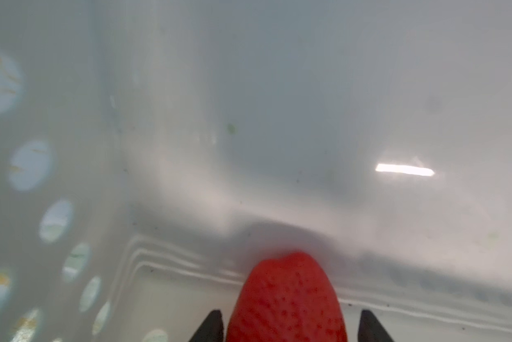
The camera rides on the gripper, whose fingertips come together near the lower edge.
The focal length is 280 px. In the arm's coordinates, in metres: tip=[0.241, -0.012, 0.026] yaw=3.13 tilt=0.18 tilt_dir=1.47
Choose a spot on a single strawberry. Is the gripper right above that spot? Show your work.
Single strawberry: at (287, 333)
Where the gripper would land: (284, 325)
Gap right in the image ≈ 0.001 m
Gap up in the image ≈ 0.013 m (measured in the arm's xy plane; from this camera angle, the point appears below the landing spot)
Image right, in the arm's axes = (cos(yaw), sin(yaw)) = (cos(3.13), sin(3.13)) = (-1.000, 0.012)
Image up, in the arm's axes = (-sin(yaw), cos(yaw)) = (-0.012, -1.000)
Move = gap right · image right + gap up · image up = 0.001 · (-1.000, 0.012) + 0.013 · (-0.012, -1.000) = (-0.001, -0.013) m
Goal = tip + move = (0.241, -0.012) + (-0.001, -0.013) = (0.240, -0.025) m
Distance to move = √((-0.001)² + (-0.013)²) = 0.013 m
Lined up (within 0.02 m)? 0.013 < 0.02, so yes
